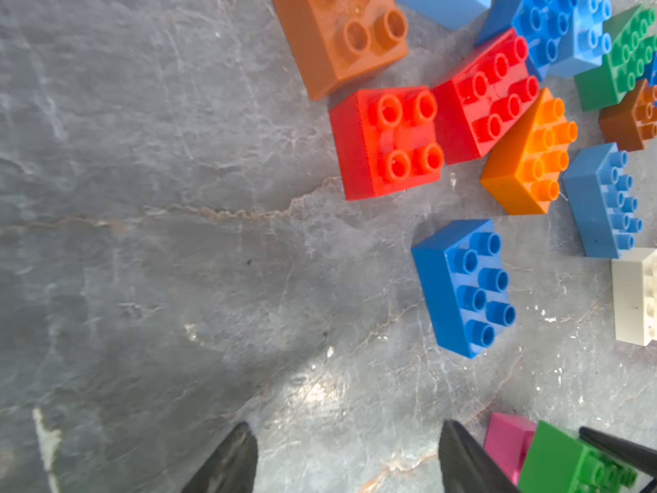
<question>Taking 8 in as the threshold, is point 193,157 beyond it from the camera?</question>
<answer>No.</answer>
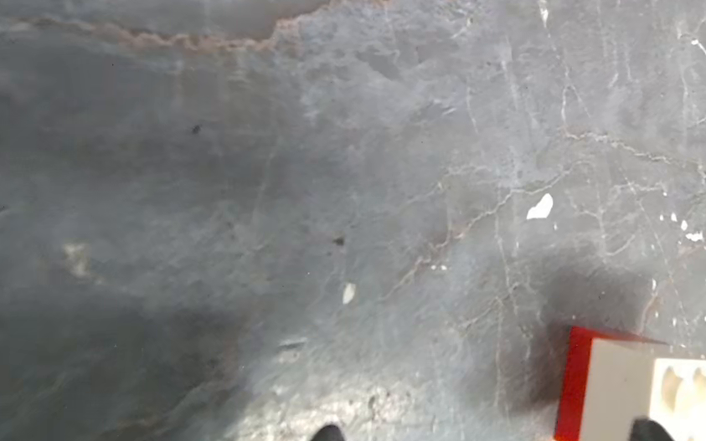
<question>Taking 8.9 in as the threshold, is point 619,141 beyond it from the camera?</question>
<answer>No.</answer>
